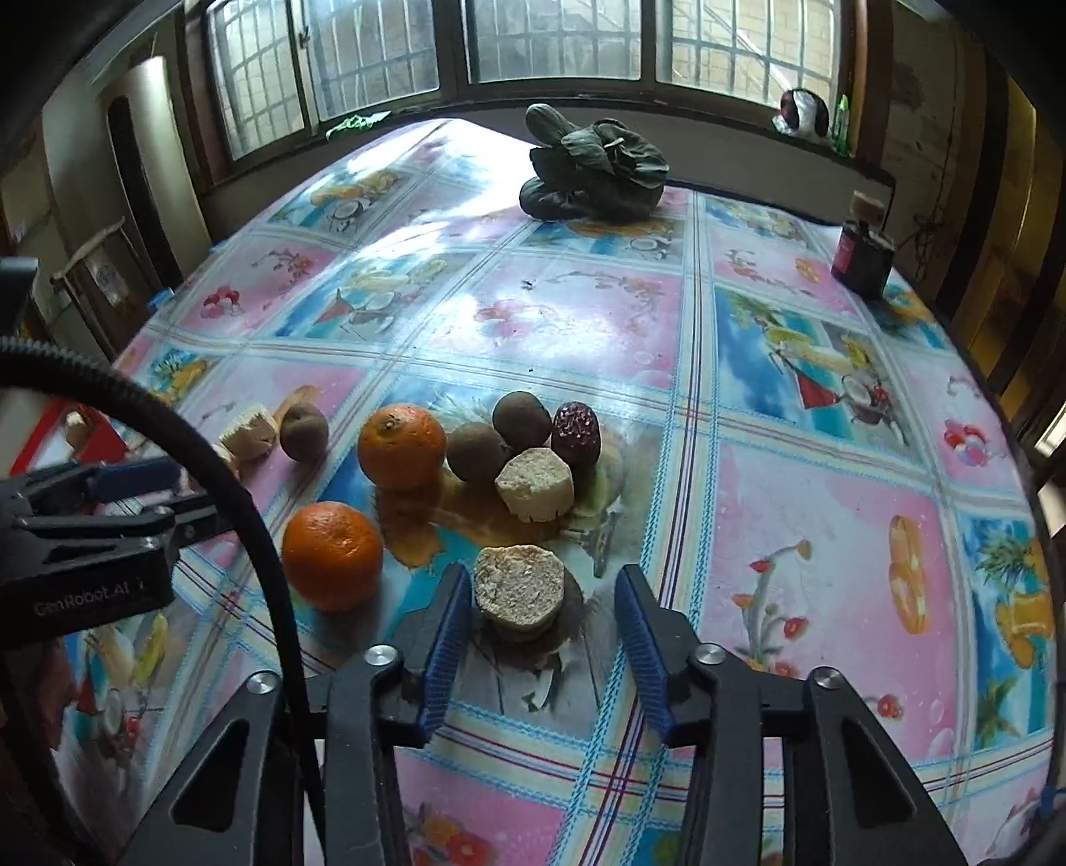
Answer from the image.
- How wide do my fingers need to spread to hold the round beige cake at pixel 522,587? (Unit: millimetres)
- My estimate is 26 mm.
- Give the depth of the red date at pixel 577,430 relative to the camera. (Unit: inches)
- Looks like 5.7 in.
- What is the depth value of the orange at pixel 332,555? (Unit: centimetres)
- Close to 10.7 cm.
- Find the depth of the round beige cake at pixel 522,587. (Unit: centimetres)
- Looks like 11.5 cm.
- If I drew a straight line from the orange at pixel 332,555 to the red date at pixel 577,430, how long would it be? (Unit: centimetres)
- Just about 9.2 cm.
